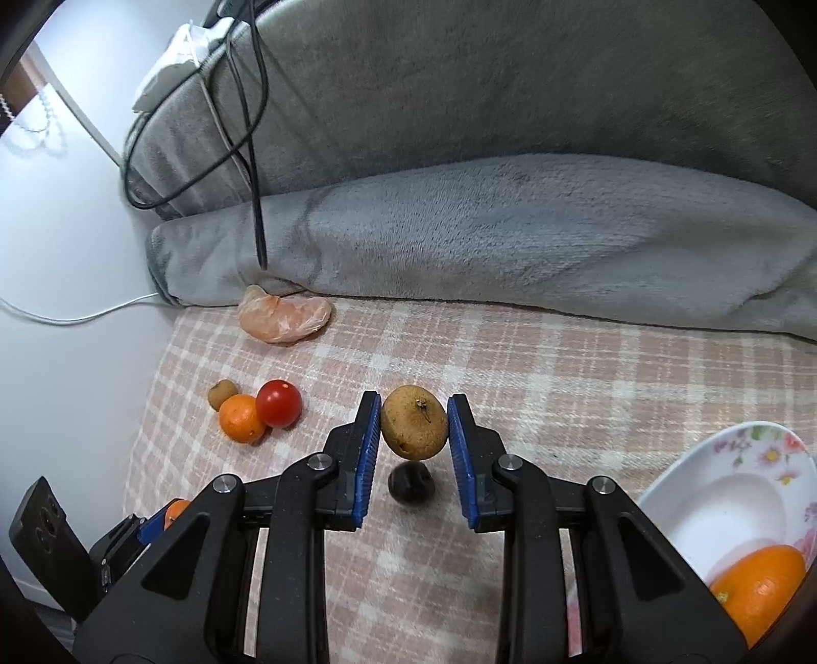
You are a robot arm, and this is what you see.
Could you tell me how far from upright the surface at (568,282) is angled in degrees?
26 degrees
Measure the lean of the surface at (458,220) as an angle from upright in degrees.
55 degrees
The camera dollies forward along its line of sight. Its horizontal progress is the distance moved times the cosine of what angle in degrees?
57 degrees
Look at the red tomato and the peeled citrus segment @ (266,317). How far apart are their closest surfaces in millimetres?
37 mm
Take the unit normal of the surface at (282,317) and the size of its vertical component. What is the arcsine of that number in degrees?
78 degrees
